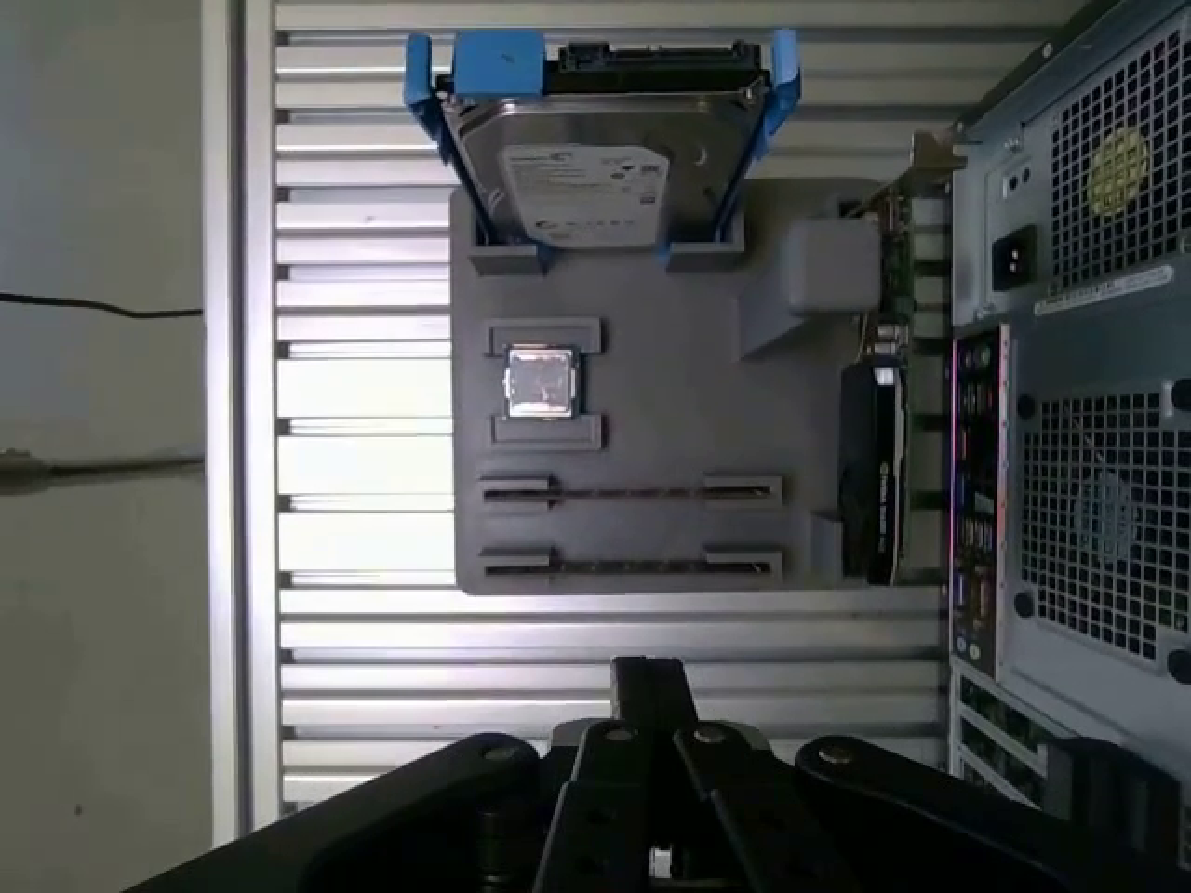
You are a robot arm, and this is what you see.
Toward the green expansion card: must the ram shift left or right in the frame? right
To put the small square chip where the green expansion card is, should it go right or left in the photo? right
The silver hard drive stays where it is. Does the ram need to move up or down in the image to get there? up
Express, in the camera's frame, the shift needed to bring the grey holder located at (644, 371) to the location of the ram located at (629, 495): left/right, up/down, forward/back. Report lengths in cm. Positive means right and up and forward. [-0.7, -6.2, -0.1]
Pretend the robot grabs the green expansion card and brings it to the silver hard drive. Does the gripper carry it left or right in the frame? left
Picture-wise, is the silver hard drive up or down from the green expansion card? up
Relative to the photo, should the silver hard drive be pushed down or up so it arrives at the small square chip? down
Please say whether the small square chip is too wide for gripper fingers that open to 2 cm. Answer yes or no. Yes
